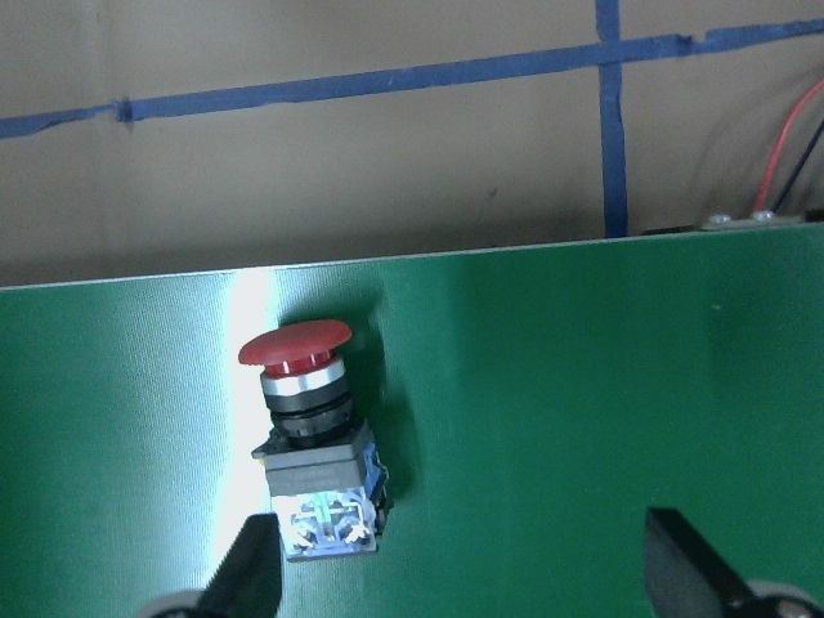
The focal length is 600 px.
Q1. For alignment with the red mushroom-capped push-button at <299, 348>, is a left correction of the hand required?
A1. Yes.

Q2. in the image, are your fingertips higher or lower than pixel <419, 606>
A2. Higher.

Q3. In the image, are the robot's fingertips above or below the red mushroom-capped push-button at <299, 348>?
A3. Below.

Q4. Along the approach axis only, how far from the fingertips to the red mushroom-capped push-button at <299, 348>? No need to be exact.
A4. About 5 cm.

